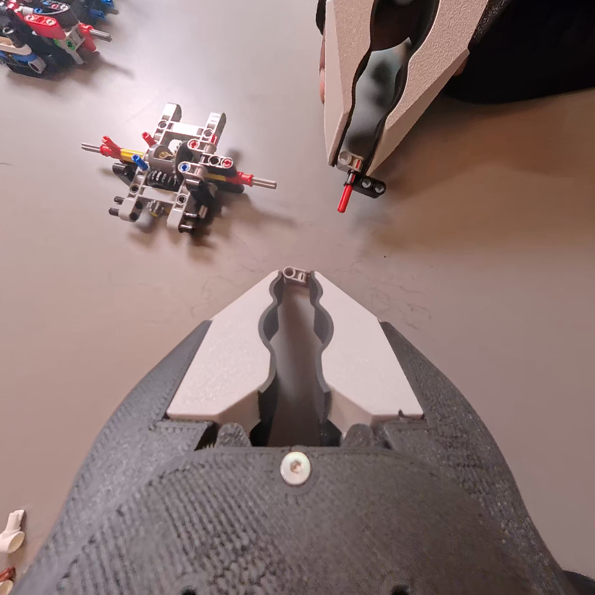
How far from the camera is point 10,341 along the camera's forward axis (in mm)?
149

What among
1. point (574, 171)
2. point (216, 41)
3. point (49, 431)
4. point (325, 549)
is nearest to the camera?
point (325, 549)

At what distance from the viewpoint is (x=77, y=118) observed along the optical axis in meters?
0.19

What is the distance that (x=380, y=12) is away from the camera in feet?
0.49

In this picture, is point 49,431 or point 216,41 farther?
point 216,41

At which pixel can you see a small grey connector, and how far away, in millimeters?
[295, 275], 154 millimeters

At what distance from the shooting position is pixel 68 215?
169mm

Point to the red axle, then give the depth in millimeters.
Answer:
(345,199), 141 millimeters

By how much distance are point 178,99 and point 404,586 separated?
10.62 inches

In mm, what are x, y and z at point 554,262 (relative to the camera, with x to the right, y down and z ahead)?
(162, -22, 157)

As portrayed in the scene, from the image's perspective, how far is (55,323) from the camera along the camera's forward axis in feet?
0.50

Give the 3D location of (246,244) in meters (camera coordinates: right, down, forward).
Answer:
(-0.033, -0.034, 0.163)

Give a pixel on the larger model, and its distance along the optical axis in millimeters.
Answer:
[41, 38], 183 millimeters

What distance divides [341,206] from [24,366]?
20.6 cm

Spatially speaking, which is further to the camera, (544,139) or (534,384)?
(544,139)

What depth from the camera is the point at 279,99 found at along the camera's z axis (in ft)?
0.62

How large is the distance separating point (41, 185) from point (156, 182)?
9.9 centimetres

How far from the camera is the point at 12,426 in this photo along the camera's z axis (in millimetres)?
138

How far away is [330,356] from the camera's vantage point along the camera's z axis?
0.08 meters

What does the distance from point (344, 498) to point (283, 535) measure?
0.01 metres
